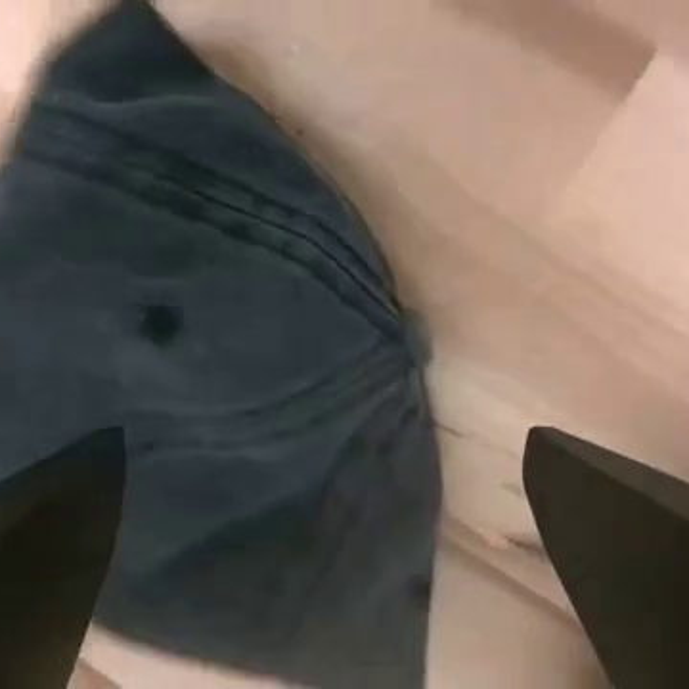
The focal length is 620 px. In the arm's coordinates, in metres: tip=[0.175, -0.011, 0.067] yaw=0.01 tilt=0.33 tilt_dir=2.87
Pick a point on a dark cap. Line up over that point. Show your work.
Dark cap: pixel (142, 383)
Where the gripper would land: (386, 353)
Gap right in the picture: about -0.060 m
Gap up in the picture: about -0.005 m
Picture right, in the arm's axes = (cos(yaw), sin(yaw)) = (cos(0.01), sin(0.01)) = (1.000, 0.010)
Picture up, in the arm's axes = (-sin(yaw), cos(yaw)) = (-0.010, 1.000)
Move = gap right * picture right + gap up * picture up = -0.060 * (1.000, 0.010) + (-0.005) * (-0.010, 1.000) = (-0.060, -0.006) m
Goal = tip + move = (0.175, -0.011) + (-0.060, -0.006) = (0.115, -0.017) m
Distance to move = sqrt((-0.060)^2 + (-0.006)^2) = 0.060 m
Already lined up (within 0.02 m)? 0.060 >= 0.02, so no
